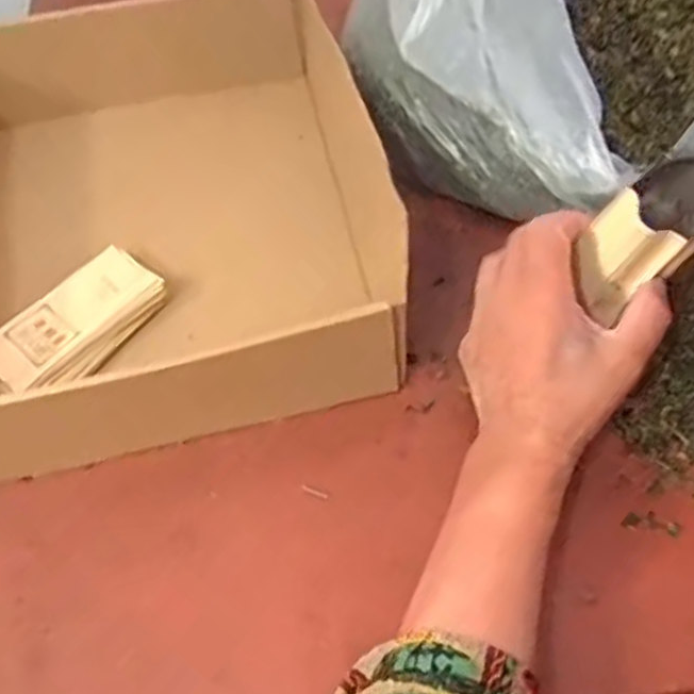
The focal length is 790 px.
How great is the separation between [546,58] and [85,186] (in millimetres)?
327

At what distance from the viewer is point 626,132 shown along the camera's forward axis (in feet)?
1.82

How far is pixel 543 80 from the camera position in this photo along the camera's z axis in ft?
1.52

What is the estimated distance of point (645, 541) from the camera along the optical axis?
0.42 metres

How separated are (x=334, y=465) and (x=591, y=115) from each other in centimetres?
24.4

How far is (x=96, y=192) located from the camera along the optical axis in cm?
57.7

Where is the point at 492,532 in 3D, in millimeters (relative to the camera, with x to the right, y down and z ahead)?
(71, 91, 378)

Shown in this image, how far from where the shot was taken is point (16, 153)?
23.66 inches

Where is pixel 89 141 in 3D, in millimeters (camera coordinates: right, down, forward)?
(-185, -148, 595)

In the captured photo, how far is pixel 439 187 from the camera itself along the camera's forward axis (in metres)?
0.56

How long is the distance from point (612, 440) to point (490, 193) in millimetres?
185

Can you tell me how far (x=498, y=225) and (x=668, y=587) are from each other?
0.26 m

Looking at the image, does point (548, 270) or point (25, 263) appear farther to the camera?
point (25, 263)

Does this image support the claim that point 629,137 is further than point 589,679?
Yes

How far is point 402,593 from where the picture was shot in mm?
421

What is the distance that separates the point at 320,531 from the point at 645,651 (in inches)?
7.43

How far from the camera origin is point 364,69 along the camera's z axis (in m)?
0.57

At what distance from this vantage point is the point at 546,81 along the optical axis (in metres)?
0.46

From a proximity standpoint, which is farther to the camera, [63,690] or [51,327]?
[51,327]

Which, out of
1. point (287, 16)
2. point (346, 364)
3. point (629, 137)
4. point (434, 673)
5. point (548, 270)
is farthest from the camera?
point (287, 16)

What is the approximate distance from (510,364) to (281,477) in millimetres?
150

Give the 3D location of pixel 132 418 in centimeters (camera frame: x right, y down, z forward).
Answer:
(-12.9, 4.4, 48.7)

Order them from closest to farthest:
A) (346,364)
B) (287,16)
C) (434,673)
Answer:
(434,673) → (346,364) → (287,16)
